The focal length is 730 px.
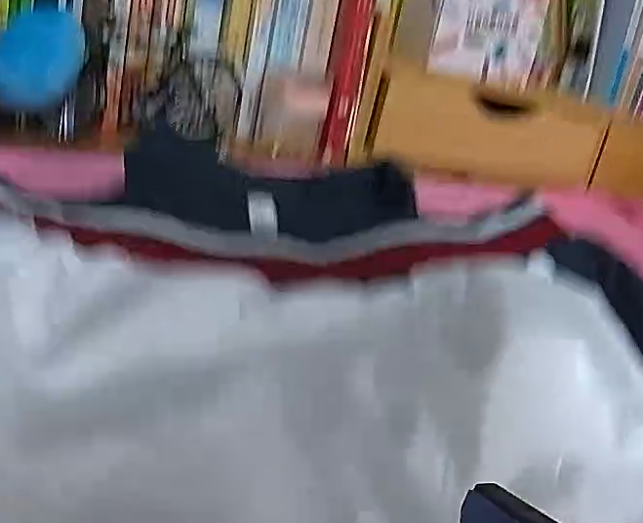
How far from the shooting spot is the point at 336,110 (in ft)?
1.896

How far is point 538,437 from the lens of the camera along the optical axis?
0.867 ft

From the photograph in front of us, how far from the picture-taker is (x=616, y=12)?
0.642 m

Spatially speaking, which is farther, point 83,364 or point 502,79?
point 502,79

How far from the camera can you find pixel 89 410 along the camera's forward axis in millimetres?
223

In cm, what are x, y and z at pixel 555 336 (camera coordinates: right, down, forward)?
(10.5, 3.2, 31.3)

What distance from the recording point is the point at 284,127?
22.54 inches

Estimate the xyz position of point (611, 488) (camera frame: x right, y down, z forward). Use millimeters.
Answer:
(113, 84, 256)

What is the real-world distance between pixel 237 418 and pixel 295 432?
0.066 ft

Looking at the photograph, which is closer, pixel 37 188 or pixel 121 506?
pixel 121 506

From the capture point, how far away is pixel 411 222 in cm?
39.4

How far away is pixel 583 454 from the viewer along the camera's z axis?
27.0 cm

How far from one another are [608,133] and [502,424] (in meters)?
0.481

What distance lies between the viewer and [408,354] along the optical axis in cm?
29.0

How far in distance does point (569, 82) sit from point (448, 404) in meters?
0.514

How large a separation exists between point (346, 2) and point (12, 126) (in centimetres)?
27.4

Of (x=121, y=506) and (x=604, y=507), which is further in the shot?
(x=604, y=507)

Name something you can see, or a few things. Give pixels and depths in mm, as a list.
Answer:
- wooden drawer box [527, 134]: 625 mm
- white shirt [215, 424]: 236 mm
